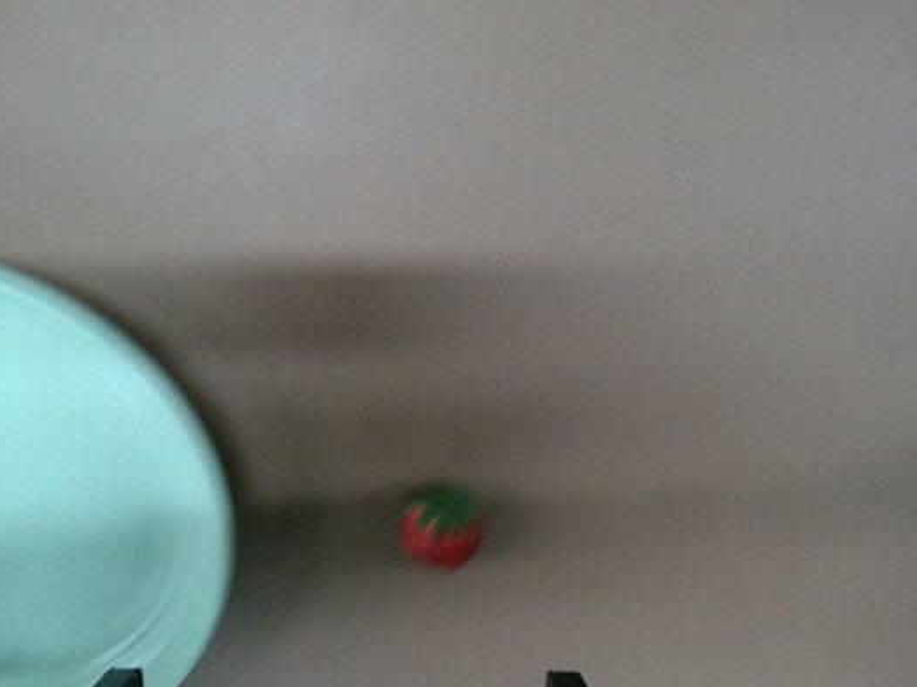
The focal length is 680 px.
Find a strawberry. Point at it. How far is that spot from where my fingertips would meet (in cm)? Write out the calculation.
Where the fingertips would meet: at (346, 685), depth ≈ 16.4 cm
Strawberry: at (444, 517), depth ≈ 26.2 cm
Ahead = object depth - fingertip depth = 26.2 - 16.4 = 9.8 cm
Right of the fingertips ≈ 3.1 cm
Down from the fingertips ≈ -2.8 cm
Total distance = √(ahead² + right² + down²) = √(9.8² + 3.1² + (-2.8)²) = 10.7 cm
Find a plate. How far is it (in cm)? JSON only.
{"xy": [27, 491], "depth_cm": 25.1}
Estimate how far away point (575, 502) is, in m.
0.285
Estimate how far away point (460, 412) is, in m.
0.265
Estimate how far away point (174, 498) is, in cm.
25.3
